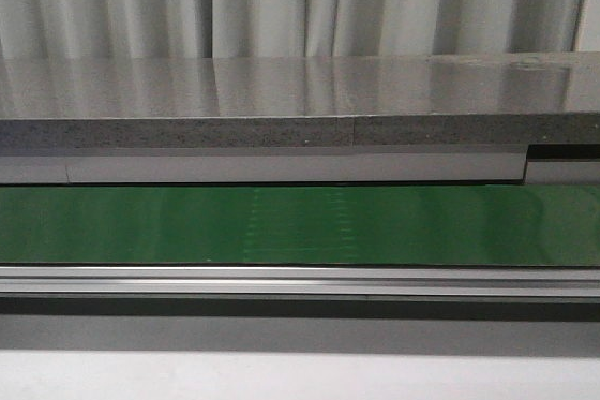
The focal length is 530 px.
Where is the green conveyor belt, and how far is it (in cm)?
(476, 225), 40.4 cm
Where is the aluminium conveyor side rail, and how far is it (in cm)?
(198, 281), 36.7 cm
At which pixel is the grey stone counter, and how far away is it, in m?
(564, 99), 1.208 m
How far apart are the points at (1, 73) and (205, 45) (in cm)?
54.5
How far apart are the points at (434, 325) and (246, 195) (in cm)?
19.3
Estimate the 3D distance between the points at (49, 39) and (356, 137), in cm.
101.4
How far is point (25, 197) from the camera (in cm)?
47.7
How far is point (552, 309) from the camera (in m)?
0.418
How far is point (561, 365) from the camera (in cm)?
35.8
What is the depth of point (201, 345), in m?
0.386
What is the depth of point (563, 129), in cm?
63.4
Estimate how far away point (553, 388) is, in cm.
33.8
